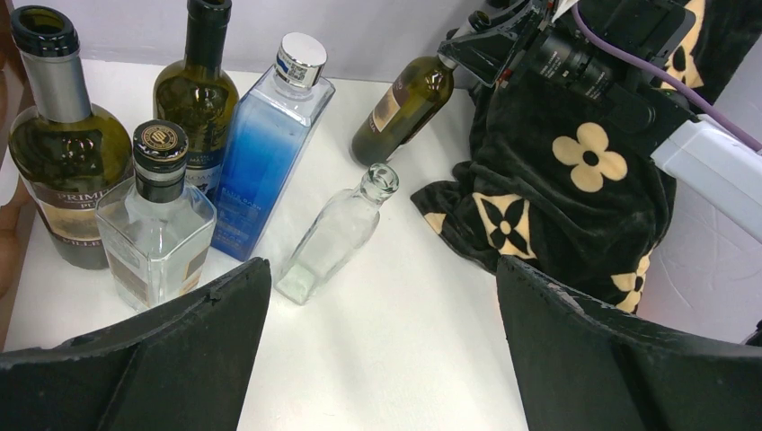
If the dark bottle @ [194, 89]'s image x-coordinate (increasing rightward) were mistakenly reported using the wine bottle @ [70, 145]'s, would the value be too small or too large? too small
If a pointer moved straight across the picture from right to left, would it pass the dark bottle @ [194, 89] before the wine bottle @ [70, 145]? yes
